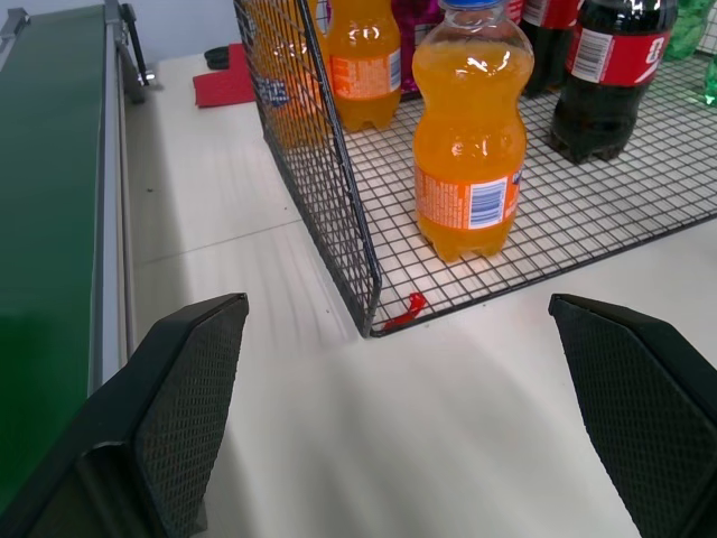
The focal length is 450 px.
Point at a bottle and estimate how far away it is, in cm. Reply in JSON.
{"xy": [474, 62], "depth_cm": 20.7}
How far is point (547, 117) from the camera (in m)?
0.41
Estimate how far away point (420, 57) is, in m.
0.22
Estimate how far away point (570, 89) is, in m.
0.33
